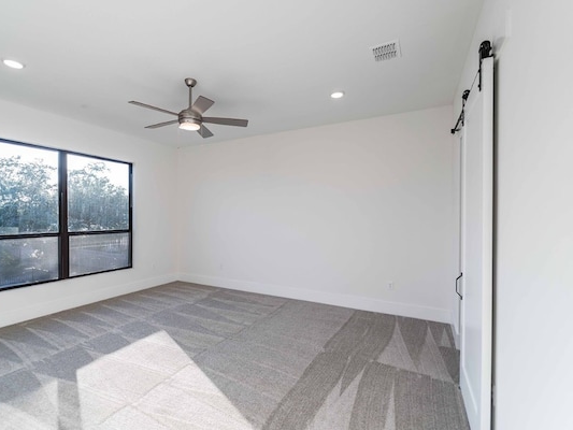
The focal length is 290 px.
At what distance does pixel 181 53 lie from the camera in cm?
255

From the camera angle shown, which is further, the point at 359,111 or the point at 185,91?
the point at 359,111

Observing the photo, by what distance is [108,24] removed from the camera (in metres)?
2.13

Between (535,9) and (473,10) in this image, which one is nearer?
(535,9)

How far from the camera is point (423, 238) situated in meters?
4.24

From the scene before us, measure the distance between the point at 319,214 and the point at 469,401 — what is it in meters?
3.07

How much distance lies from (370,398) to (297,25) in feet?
9.65

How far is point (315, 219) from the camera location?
487 cm

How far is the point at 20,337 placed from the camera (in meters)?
3.14

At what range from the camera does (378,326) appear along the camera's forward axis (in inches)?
153

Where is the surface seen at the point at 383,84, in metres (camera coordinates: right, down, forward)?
(1.04, -1.43, 3.32)

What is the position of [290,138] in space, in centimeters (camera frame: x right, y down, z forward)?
(5, -132, 506)

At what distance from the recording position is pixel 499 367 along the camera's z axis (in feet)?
5.42

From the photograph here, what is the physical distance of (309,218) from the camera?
4.92m

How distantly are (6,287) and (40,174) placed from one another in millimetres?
1560

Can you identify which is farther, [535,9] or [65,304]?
[65,304]

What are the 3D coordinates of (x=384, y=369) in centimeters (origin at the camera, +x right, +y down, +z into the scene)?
(90, 144, 283)

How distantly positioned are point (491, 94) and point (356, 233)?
301 cm

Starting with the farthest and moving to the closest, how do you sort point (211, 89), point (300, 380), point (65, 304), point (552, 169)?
point (65, 304), point (211, 89), point (300, 380), point (552, 169)

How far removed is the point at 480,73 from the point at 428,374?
96.7 inches

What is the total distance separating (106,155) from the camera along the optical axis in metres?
4.69

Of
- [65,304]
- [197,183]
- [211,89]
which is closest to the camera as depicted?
[211,89]

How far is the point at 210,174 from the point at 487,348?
507 cm
